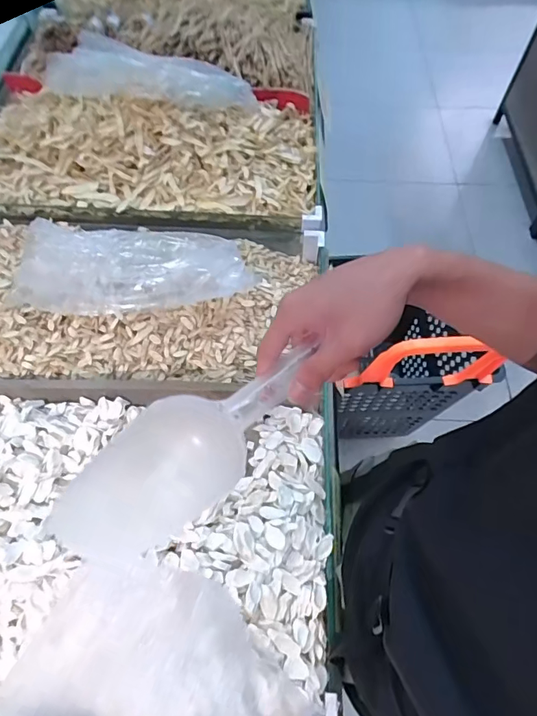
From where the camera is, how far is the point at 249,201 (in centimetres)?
95.5

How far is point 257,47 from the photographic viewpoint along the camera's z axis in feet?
3.83

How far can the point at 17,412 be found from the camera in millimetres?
675

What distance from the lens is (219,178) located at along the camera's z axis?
949mm

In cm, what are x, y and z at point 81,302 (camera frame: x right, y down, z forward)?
(-28.6, -8.5, 69.4)

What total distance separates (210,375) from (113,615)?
13.80 inches

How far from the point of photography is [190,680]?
50.6cm

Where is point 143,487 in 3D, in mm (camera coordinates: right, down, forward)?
(-173, 180, 632)

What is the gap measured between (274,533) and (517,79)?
7.888ft

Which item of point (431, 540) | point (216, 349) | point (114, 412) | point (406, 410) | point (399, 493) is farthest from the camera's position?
point (406, 410)

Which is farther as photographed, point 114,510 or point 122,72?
point 122,72

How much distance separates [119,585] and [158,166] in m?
0.77

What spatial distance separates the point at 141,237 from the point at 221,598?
0.53m

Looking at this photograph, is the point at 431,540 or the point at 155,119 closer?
the point at 431,540

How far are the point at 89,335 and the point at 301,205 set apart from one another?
54.3 centimetres

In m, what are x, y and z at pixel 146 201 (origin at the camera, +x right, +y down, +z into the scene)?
(-0.256, -0.329, 0.956)

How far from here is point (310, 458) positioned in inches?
27.00

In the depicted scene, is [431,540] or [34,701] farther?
[34,701]

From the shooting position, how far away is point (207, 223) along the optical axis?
94.6 centimetres

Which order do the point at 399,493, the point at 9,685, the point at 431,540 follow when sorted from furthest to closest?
the point at 9,685 > the point at 399,493 > the point at 431,540

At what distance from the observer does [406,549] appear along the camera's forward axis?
40.3cm

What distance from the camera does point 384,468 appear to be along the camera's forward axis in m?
0.58

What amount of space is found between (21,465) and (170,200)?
0.60 m
